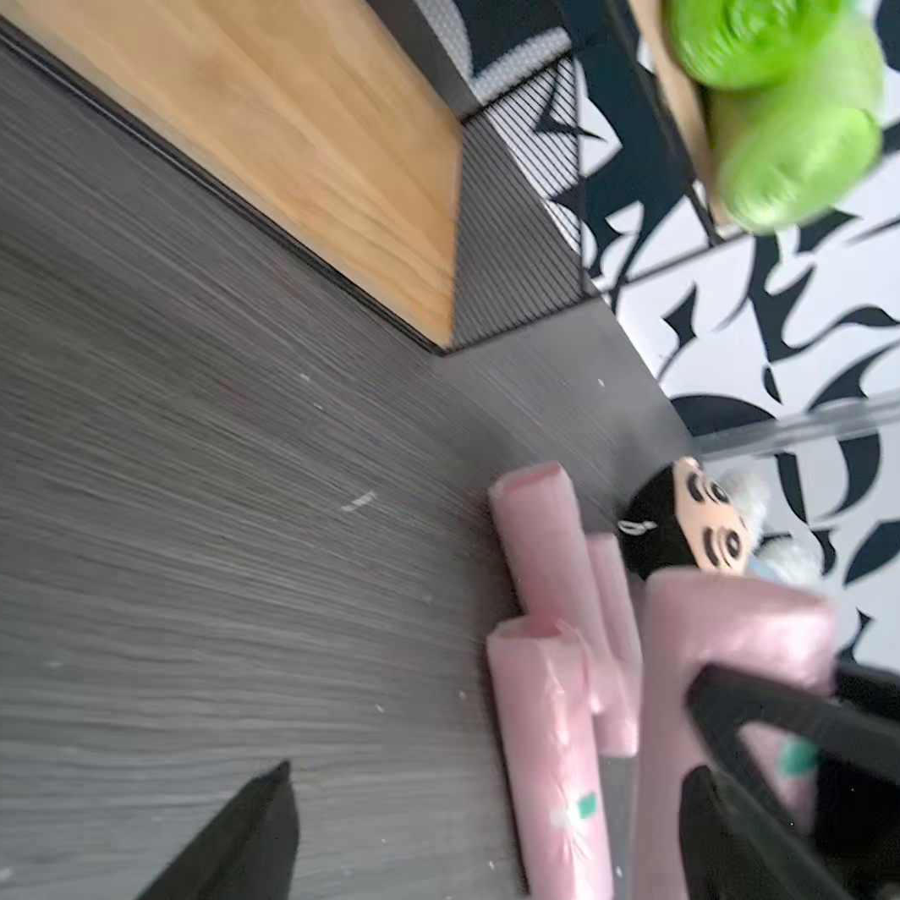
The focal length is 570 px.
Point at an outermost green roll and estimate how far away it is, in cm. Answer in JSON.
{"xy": [798, 132], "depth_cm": 17.8}
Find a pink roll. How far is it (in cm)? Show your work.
Position in the image: (533, 650)
Opposite edges: (510, 780), (597, 765)
Size in pixels = √((597 − 510)² + (780 − 765)²) = 88 px
True size ≈ 4.7 cm
Distance from the camera = focal length × true size ÷ size in pixels = 570 × 4.7 ÷ 88 = 30.4 cm
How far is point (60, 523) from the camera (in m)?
0.161
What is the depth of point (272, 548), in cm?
21.6
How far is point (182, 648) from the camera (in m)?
0.183
